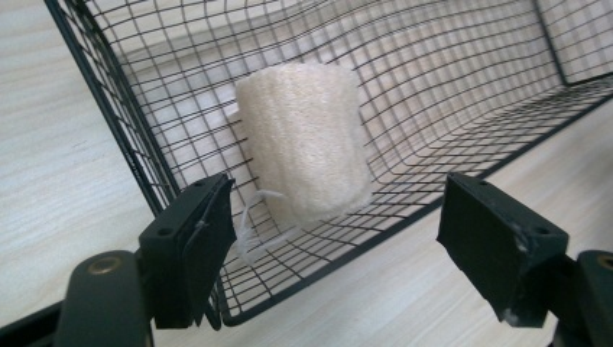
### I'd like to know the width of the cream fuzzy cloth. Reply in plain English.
Somewhere near 2.3 in.

